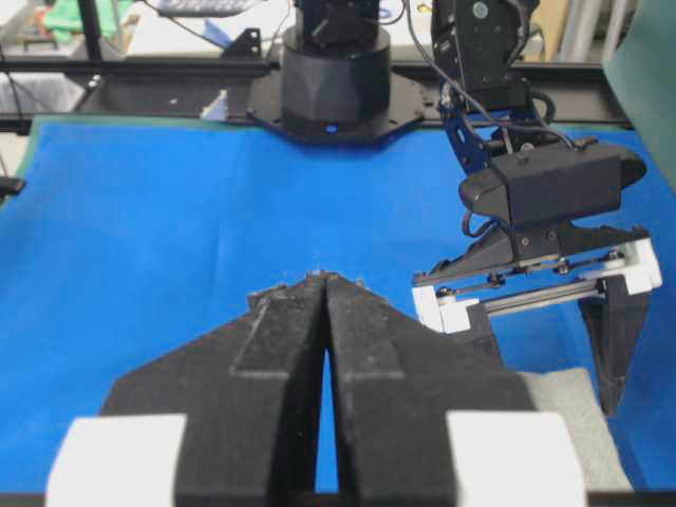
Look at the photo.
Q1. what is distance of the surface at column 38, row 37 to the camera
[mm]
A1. It's about 3141 mm away.

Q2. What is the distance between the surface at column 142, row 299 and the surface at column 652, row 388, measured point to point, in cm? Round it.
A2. About 40 cm apart.

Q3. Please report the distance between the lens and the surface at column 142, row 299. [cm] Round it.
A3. That's 56 cm.

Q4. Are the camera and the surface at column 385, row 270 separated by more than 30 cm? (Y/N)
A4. Y

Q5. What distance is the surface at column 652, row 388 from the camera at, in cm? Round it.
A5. Maybe 50 cm.

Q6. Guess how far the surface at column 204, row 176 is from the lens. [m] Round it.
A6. It's about 0.70 m away.

